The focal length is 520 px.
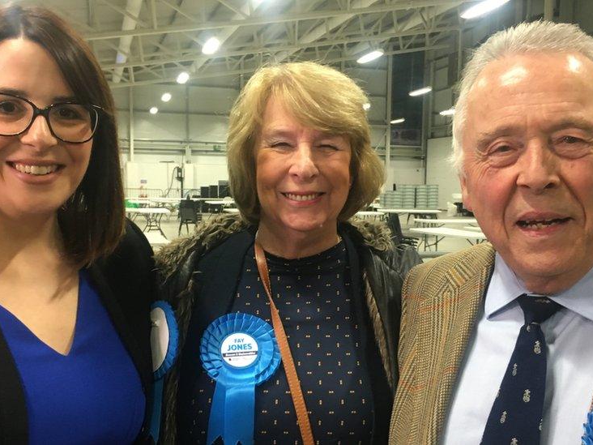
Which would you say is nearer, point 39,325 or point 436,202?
point 39,325

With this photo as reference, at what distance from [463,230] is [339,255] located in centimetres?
665

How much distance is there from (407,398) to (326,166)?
2.19ft

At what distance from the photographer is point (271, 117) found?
5.04ft

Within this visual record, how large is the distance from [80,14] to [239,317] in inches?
381

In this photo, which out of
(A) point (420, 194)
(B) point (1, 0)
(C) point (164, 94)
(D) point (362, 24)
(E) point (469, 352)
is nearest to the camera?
(E) point (469, 352)

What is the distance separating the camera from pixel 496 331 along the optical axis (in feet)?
4.00

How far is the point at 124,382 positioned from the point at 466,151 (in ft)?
3.14

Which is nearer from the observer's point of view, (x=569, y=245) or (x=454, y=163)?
(x=569, y=245)

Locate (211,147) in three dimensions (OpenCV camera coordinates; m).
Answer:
(-3.24, -2.89, 20.21)

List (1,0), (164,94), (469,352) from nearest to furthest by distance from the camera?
(469,352) < (1,0) < (164,94)

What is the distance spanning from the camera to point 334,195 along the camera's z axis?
1.56m

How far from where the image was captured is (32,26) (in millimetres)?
1141

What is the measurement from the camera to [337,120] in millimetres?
1504

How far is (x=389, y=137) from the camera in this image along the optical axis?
20611 millimetres

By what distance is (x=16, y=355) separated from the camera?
3.62 feet

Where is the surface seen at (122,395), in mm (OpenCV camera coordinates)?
(-402, 400, 1230)

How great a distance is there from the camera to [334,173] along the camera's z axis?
1.53 metres

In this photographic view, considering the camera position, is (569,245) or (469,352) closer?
(569,245)

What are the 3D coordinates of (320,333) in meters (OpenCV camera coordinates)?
(0.07, 0.32, 1.50)

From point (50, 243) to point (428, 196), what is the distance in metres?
15.5

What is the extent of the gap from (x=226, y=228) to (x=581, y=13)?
1339 cm

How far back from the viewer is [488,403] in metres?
1.14
